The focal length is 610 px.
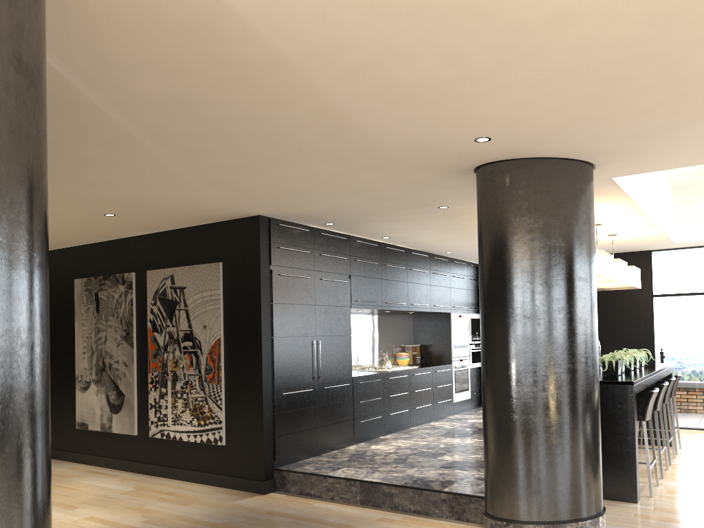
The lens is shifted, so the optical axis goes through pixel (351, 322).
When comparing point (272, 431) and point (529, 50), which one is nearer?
point (529, 50)

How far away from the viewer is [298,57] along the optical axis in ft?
8.57

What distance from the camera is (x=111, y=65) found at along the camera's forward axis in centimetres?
265

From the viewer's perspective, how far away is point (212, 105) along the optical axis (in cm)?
313

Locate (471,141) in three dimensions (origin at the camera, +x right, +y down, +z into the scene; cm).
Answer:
(75, -114, 382)

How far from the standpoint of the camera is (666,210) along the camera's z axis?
7955 mm

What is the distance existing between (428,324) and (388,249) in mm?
2215

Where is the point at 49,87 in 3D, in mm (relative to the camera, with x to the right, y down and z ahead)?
(-1431, -1108, 2868)

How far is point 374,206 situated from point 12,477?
4718 mm

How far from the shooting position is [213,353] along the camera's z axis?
20.5 feet

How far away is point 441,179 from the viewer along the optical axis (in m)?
4.76

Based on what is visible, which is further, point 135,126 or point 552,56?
point 135,126

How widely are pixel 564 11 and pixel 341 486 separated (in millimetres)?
4345

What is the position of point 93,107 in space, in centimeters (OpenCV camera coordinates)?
(-133, -111, 313)

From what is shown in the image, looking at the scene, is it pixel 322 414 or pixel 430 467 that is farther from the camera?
pixel 322 414

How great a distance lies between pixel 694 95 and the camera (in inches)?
124

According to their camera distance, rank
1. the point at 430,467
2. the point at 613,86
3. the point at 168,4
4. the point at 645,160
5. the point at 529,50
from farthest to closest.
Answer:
the point at 430,467
the point at 645,160
the point at 613,86
the point at 529,50
the point at 168,4

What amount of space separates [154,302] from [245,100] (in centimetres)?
415

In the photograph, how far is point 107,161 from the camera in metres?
4.09

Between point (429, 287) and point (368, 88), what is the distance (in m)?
6.18

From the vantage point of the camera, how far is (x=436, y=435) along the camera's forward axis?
7.76 meters

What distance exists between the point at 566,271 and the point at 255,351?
3078mm

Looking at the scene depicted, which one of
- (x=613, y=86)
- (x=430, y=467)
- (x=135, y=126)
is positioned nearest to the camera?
(x=613, y=86)
